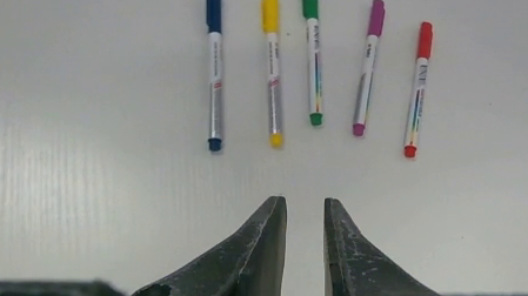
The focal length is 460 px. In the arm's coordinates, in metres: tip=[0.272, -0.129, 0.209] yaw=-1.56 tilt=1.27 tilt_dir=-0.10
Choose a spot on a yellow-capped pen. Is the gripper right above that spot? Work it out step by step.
Yellow-capped pen: pixel (271, 11)
Going straight down, the gripper lands at: (237, 278)
Error right in the picture ≈ 0.010 m
Error up in the picture ≈ 0.222 m
Picture right, in the arm's axes = (cos(yaw), sin(yaw)) = (cos(-1.56), sin(-1.56)) = (0.011, -1.000)
Picture up, in the arm's axes = (-sin(yaw), cos(yaw)) = (1.000, 0.011)
Move = error right × picture right + error up × picture up = 0.010 × (0.011, -1.000) + 0.222 × (1.000, 0.011) = (0.222, -0.008) m
Goal = tip + move = (0.272, -0.129) + (0.222, -0.008) = (0.494, -0.137) m
Distance to move = √(0.222² + (-0.008)²) = 0.222 m
Lined up (within 0.02 m)? 0.222 ≥ 0.02, so no
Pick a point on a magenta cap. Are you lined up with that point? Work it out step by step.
Magenta cap: pixel (378, 7)
Going straight down, the gripper lands at: (237, 278)
Error right in the picture ≈ 0.111 m
Error up in the picture ≈ 0.250 m
Picture right, in the arm's axes = (cos(yaw), sin(yaw)) = (cos(-1.56), sin(-1.56)) = (0.011, -1.000)
Picture up, in the arm's axes = (-sin(yaw), cos(yaw)) = (1.000, 0.011)
Move = error right × picture right + error up × picture up = 0.111 × (0.011, -1.000) + 0.250 × (1.000, 0.011) = (0.251, -0.108) m
Goal = tip + move = (0.272, -0.129) + (0.251, -0.108) = (0.523, -0.237) m
Distance to move = √(0.251² + (-0.108)²) = 0.273 m
Lined up (within 0.02 m)? 0.273 ≥ 0.02, so no
